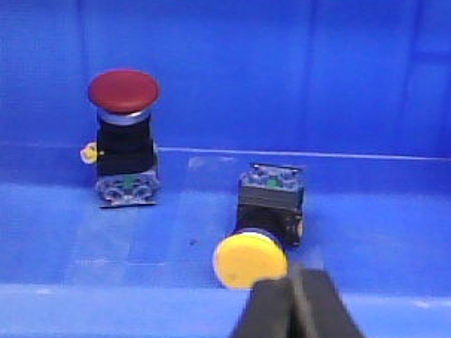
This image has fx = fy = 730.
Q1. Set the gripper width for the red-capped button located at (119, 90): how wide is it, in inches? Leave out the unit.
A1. 1.4

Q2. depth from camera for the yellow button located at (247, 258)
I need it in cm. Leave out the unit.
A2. 35.1

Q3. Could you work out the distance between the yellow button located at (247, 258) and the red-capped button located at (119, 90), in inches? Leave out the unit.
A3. 4.5

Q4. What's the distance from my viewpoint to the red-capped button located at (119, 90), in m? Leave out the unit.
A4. 0.388

